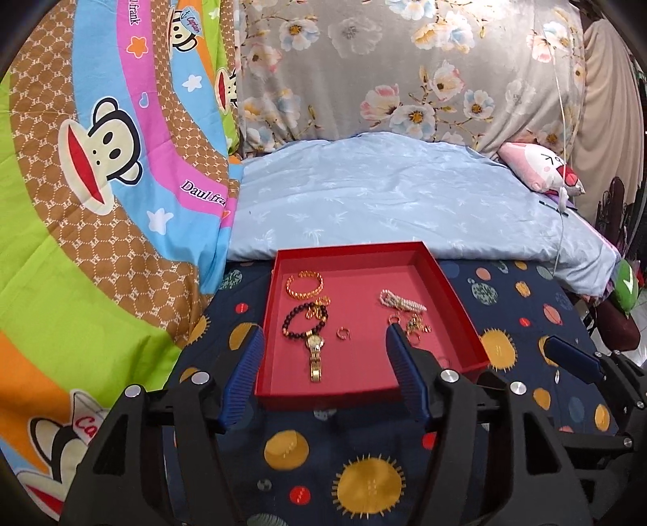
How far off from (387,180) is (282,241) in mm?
405

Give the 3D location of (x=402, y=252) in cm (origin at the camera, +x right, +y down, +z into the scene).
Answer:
(13.1, -1.7, 40.1)

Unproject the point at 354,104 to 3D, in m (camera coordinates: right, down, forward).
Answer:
(0.132, -0.688, 0.922)

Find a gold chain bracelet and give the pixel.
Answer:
(305, 285)

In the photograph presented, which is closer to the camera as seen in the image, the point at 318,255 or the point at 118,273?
the point at 118,273

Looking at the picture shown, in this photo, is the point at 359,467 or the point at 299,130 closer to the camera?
the point at 359,467

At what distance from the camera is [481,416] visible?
0.198ft

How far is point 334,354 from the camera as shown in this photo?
28.9cm

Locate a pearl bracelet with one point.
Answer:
[402,302]

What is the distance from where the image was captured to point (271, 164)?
841 mm

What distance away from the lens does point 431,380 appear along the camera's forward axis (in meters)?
0.07

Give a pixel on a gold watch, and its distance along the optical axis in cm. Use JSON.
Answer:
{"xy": [316, 356], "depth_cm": 28.1}

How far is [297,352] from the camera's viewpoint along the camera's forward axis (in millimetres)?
293

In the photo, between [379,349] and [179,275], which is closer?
[379,349]

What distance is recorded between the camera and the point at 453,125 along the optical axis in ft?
3.00

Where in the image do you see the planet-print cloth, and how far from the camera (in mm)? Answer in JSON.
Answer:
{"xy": [324, 465], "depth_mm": 179}

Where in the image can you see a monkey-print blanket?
[101,181]

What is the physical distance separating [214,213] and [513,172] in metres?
1.20

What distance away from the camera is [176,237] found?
1.248 ft

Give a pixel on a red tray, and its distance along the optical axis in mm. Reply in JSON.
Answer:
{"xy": [465, 316], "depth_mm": 258}

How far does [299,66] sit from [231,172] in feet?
1.95

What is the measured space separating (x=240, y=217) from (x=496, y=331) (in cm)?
51.8

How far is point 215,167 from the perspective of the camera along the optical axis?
56.3 centimetres
